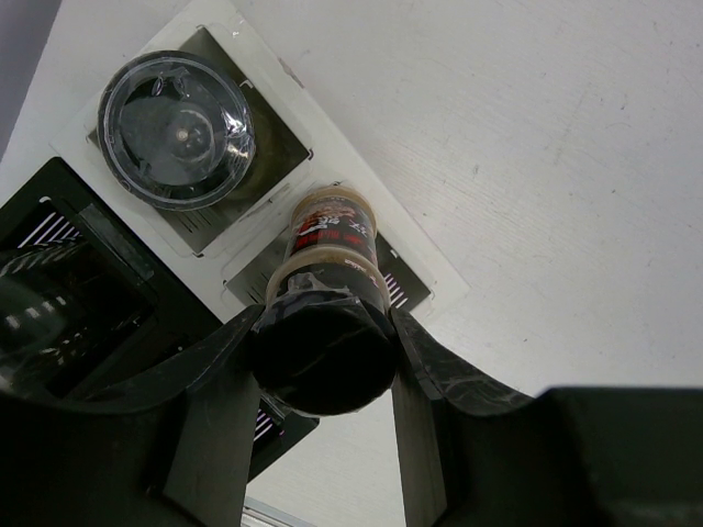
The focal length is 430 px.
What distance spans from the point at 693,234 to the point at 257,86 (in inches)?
14.29

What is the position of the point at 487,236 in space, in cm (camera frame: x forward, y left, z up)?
(34.5, -11.5, 2.5)

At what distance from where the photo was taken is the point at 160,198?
0.180 meters

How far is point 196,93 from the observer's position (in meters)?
0.170

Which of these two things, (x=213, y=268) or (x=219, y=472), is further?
(x=213, y=268)

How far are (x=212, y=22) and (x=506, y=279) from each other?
0.278 m

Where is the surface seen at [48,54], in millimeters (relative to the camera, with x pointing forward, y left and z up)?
(311, 215, 156)

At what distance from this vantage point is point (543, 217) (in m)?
0.342

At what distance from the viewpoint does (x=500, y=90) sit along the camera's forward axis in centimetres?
32.2

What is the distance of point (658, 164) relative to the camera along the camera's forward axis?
0.335 metres

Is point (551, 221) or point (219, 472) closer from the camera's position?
point (219, 472)

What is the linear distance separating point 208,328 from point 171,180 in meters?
0.080

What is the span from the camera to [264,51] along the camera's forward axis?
19.4cm

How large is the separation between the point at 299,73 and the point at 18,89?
21.1 centimetres

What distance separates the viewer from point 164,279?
214 millimetres

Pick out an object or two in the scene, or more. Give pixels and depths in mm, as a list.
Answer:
- rack (437,291): 218 mm
- slim dark yellow-labelled bottle (333,231): 170 mm

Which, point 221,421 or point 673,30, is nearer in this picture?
point 221,421

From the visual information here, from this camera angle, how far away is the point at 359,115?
0.324 meters
